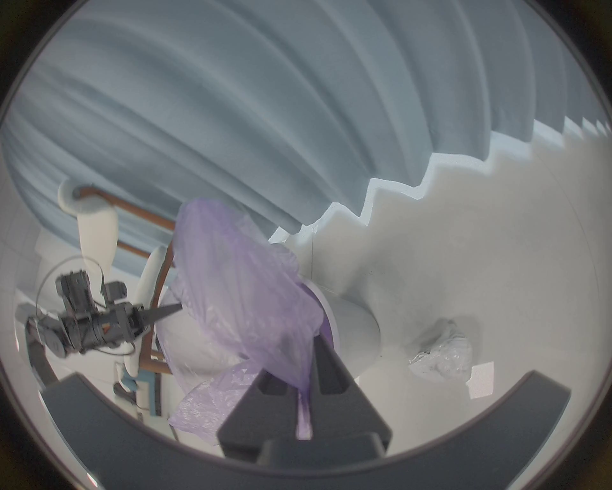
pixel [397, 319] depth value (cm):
31.8
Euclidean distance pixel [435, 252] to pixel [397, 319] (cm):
17.4
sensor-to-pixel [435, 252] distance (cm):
30.9
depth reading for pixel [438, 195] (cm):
33.6
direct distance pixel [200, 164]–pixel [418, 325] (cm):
61.8
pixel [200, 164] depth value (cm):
33.5
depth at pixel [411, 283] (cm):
32.6
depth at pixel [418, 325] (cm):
28.3
